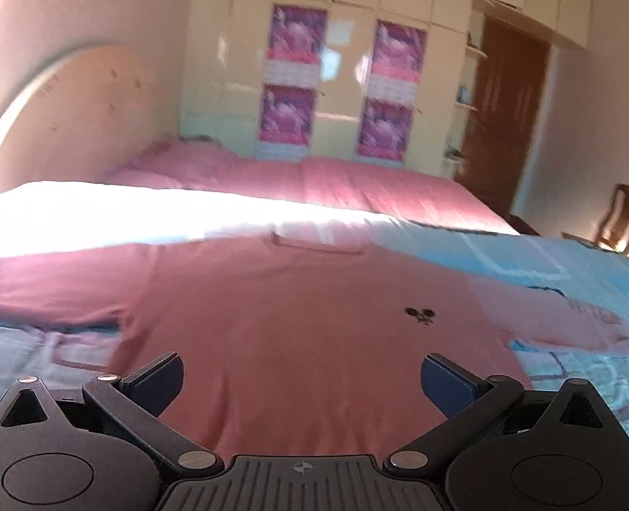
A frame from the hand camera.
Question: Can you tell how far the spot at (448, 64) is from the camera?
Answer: It's 245.2 cm away.

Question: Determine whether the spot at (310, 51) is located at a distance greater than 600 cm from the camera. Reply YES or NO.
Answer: NO

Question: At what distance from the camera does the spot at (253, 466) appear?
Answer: 5.9 cm.

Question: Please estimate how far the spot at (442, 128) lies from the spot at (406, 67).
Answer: 59.1 cm or so.

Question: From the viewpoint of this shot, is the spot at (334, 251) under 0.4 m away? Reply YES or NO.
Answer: NO

